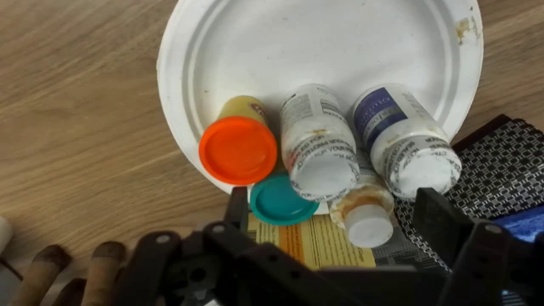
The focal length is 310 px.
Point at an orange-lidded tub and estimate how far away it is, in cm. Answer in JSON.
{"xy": [237, 148], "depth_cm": 19.5}
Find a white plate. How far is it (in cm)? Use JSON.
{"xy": [323, 46], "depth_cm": 21.5}
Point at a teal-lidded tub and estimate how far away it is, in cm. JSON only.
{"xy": [282, 201], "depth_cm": 22.5}
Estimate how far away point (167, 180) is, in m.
0.28
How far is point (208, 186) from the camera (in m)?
0.29
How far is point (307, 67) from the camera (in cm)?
22.3
